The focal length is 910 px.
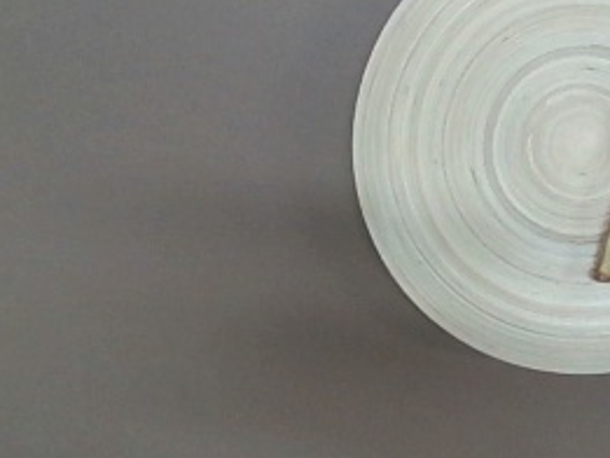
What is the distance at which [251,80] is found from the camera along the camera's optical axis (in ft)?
2.029

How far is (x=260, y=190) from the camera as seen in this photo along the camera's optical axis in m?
0.635

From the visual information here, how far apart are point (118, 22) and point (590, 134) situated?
0.325 m

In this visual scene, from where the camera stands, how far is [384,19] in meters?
0.593

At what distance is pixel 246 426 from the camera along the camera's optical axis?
2.223 feet

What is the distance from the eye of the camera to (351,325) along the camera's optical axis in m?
0.646

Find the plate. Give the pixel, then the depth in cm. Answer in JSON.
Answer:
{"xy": [498, 139], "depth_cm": 58.4}

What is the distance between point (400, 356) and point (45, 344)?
0.844 feet

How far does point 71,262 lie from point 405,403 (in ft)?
0.843

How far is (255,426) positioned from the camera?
676mm

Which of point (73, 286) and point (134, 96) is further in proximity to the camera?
point (73, 286)

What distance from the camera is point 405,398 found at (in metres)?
0.651

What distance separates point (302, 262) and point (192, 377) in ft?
0.390

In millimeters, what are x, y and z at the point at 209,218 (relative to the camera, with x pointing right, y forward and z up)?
(-65, 646, 8)

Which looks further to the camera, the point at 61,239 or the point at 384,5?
the point at 61,239

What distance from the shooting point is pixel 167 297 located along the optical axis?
0.666 m

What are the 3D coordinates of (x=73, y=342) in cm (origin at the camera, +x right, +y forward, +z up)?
(-16.4, 68.7, -8.0)

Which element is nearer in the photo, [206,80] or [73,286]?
[206,80]
